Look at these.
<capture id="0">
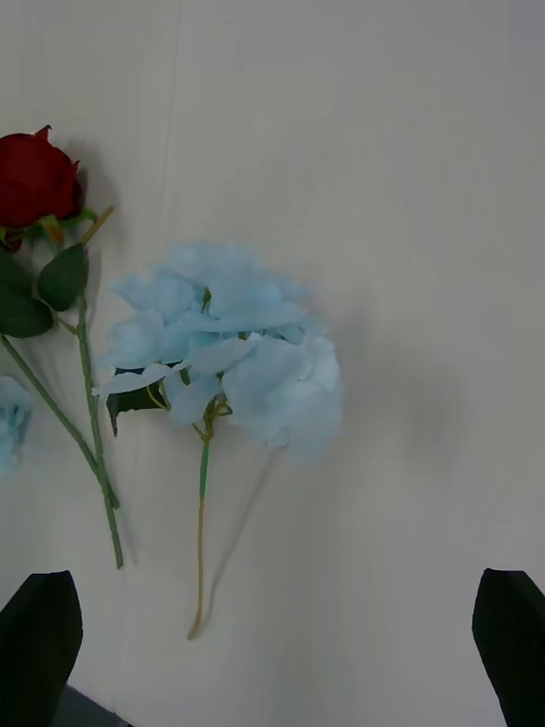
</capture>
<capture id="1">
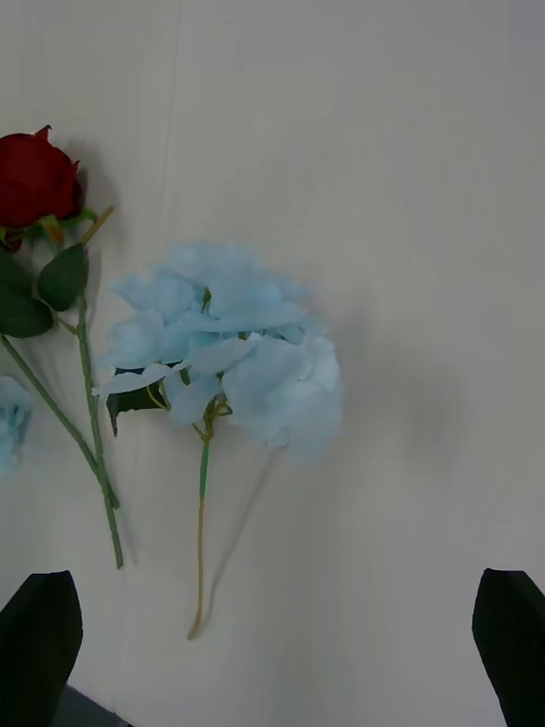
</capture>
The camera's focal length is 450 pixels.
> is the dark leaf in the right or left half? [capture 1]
Left.
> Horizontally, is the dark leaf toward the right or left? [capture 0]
Left.
